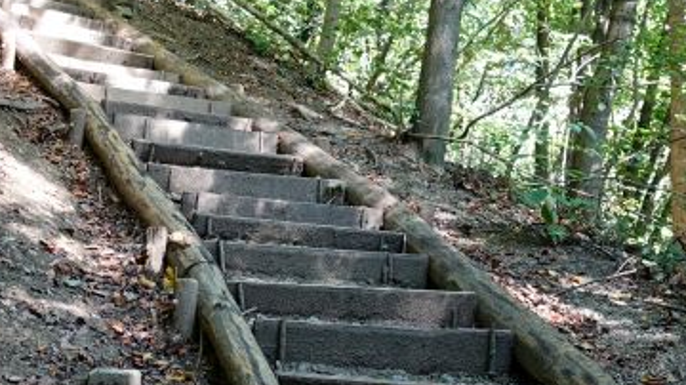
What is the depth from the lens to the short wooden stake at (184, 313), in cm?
609.0
